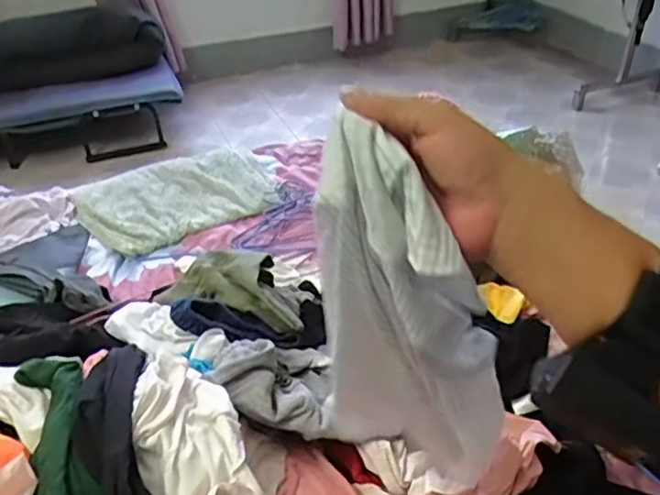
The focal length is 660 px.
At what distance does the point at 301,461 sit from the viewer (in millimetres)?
851

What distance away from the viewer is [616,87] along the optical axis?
99.36 inches

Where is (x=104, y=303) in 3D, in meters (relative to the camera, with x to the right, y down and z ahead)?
(-0.409, 0.102, 1.195)

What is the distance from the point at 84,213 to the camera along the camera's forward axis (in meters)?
1.460

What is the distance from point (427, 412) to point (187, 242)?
972mm

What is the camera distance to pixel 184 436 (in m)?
0.718

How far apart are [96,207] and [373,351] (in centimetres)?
116.3

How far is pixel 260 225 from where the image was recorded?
1448 millimetres

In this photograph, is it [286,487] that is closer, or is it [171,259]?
[286,487]

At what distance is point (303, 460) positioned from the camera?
857mm

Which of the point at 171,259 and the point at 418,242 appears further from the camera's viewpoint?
the point at 171,259

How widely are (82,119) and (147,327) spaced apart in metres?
1.806

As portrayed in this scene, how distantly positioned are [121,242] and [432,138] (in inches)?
46.13

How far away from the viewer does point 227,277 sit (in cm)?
104.0

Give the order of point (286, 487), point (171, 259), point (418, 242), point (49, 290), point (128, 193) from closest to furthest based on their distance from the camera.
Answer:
point (418, 242)
point (286, 487)
point (49, 290)
point (171, 259)
point (128, 193)

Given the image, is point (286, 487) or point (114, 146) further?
point (114, 146)

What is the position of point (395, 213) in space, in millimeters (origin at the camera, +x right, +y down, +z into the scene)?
(35, -18, 350)

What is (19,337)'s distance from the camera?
102.7cm

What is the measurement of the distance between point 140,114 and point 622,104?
188.4cm

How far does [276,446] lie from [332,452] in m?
0.081

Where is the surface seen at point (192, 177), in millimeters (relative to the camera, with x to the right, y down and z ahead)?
(-330, -169, 1590)

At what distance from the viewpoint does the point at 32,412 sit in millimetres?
777

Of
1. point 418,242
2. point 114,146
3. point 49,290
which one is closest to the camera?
point 418,242
